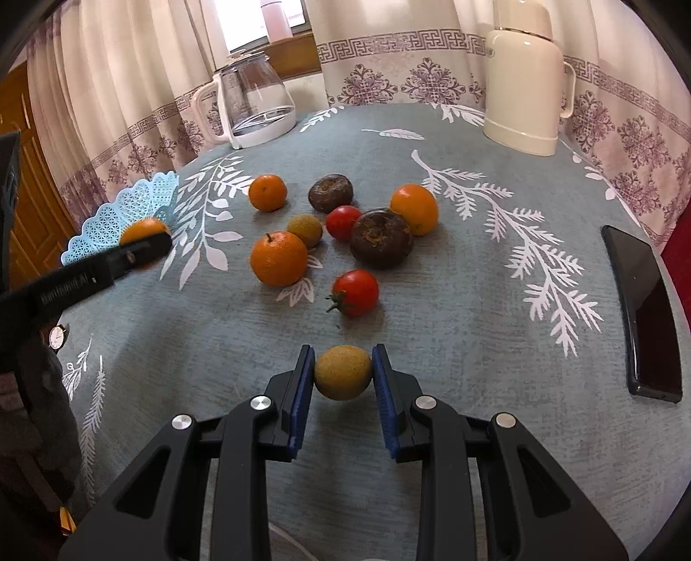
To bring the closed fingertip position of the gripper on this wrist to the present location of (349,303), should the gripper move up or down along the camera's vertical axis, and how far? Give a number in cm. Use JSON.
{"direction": "up", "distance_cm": 2.6}

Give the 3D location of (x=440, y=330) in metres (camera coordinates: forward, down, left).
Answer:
(0.143, 0.026, -0.055)

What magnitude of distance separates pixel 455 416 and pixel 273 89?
1.891 ft

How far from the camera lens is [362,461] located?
10.3 centimetres

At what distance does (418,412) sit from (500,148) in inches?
14.58

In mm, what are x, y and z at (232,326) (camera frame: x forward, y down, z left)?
(173, 29, 78)

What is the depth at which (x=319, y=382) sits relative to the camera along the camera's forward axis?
10.8cm

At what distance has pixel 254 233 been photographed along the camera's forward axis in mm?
243

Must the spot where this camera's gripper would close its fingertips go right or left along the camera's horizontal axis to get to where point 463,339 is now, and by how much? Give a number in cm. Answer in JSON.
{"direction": "right", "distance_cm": 6.6}

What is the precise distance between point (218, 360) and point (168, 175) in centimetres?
31.6

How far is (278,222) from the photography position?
247 millimetres

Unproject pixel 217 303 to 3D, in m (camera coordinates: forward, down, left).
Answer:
(0.190, 0.015, 0.098)

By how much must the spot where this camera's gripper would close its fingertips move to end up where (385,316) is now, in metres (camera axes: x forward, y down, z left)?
(0.028, -0.017, -0.024)

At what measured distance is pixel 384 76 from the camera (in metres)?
0.471

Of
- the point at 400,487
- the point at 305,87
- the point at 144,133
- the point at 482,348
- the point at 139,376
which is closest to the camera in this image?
the point at 400,487

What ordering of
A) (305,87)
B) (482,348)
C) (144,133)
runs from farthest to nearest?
(144,133) > (305,87) > (482,348)

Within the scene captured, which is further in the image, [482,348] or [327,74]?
[327,74]

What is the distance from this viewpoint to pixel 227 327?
17.2 centimetres

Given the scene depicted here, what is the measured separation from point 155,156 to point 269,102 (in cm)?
58.5

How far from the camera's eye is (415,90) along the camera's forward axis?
47.7 centimetres

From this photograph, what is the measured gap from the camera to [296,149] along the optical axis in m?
0.367

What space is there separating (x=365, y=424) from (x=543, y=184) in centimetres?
29.7

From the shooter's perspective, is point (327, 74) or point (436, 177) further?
point (327, 74)

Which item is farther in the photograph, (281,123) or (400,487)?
(281,123)

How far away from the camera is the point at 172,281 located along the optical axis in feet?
0.725

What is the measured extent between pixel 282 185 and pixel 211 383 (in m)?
0.197

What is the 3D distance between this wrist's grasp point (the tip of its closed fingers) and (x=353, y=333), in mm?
27
